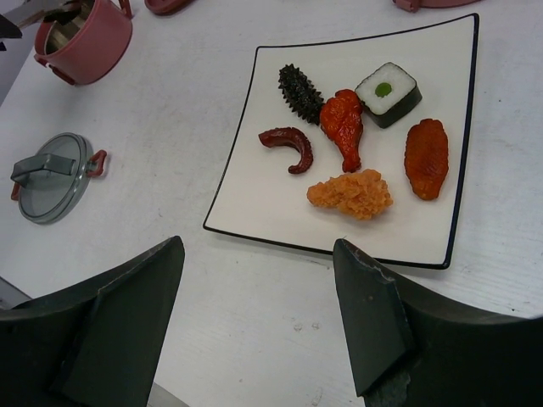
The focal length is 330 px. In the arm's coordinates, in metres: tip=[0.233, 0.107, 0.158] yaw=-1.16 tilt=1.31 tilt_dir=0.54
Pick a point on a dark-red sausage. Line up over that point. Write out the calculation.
Dark-red sausage: pixel (291, 137)
Where the gripper would land: (340, 291)
Gap right in the image: about -0.030 m
Gap up in the image: about 0.142 m
Image right, in the arm's axes = (cos(yaw), sin(yaw)) = (cos(-1.16), sin(-1.16)) = (0.399, -0.917)
Image up, in the arm's axes = (-sin(yaw), cos(yaw)) = (0.917, 0.399)
Move = gap right * image right + gap up * image up = -0.030 * (0.399, -0.917) + 0.142 * (0.917, 0.399) = (0.118, 0.084) m
Target = tip + move = (0.233, 0.107) + (0.118, 0.084) = (0.351, 0.191) m
Length of the move = sqrt(0.118^2 + 0.084^2) = 0.145 m
Lined up already (within 0.02 m)? 0.145 >= 0.02, so no
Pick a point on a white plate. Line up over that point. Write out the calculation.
White plate: pixel (260, 203)
Where the gripper would land: (340, 291)
Gap right in the image: about -0.068 m
Gap up in the image: about 0.085 m
Image right, in the arm's axes = (cos(yaw), sin(yaw)) = (cos(-1.16), sin(-1.16)) = (0.399, -0.917)
Image up, in the arm's axes = (-sin(yaw), cos(yaw)) = (0.917, 0.399)
Move = gap right * image right + gap up * image up = -0.068 * (0.399, -0.917) + 0.085 * (0.917, 0.399) = (0.051, 0.096) m
Target = tip + move = (0.233, 0.107) + (0.051, 0.096) = (0.284, 0.203) m
Length of the move = sqrt(0.051^2 + 0.096^2) = 0.109 m
Lined up already (within 0.02 m)? 0.109 >= 0.02, so no
